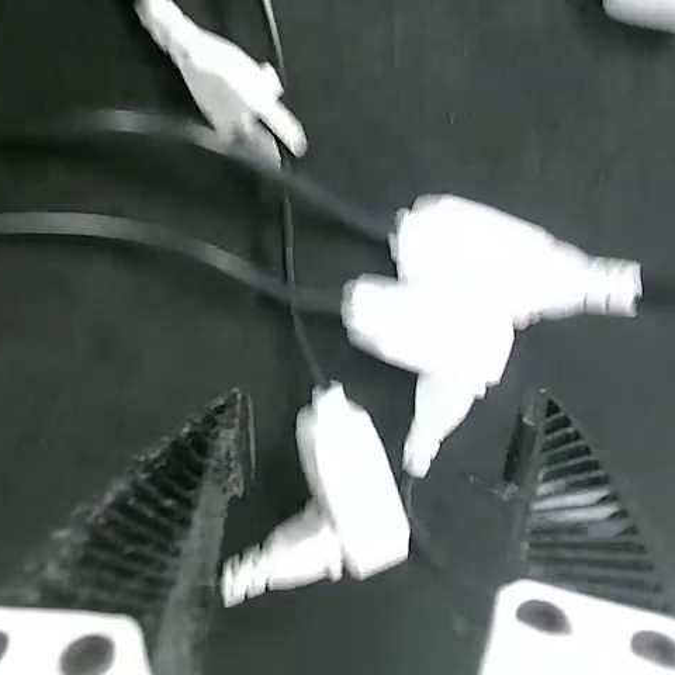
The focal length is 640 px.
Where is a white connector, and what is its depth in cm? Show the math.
Pixel: (235, 90)
Edge pixels: (193, 95), (250, 57)
Size in pixels = sqrt((250 - 193)^2 + (95 - 57)^2) = 69 px
True size: about 1.9 cm
Distance = focal length * true size / size in pixels = 640 * 1.9 / 69 = 17.6 cm
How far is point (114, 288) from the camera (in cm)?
18.5
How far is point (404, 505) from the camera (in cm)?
24.5
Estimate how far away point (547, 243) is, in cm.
25.1
